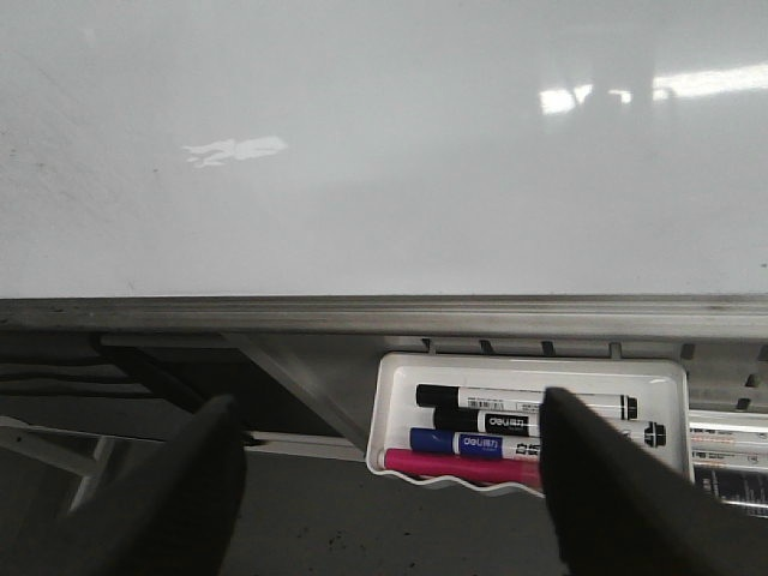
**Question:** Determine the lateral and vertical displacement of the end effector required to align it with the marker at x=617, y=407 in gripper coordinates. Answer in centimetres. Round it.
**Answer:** 15 cm right and 14 cm down

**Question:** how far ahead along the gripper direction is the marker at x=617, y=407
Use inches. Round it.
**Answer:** about 9 in

